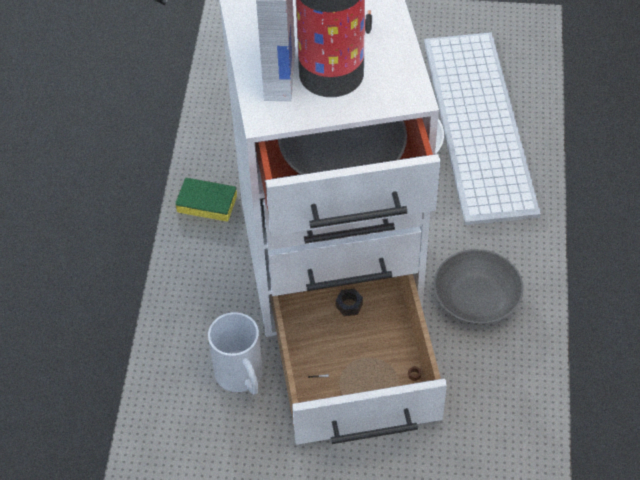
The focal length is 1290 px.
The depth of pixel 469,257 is 2.13m.
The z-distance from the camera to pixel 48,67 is 3.54m.
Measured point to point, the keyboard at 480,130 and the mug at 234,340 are 0.61m apart.
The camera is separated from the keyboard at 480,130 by 2.30m.
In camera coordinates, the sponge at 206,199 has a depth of 2.21m.
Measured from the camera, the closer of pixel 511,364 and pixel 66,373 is pixel 511,364.
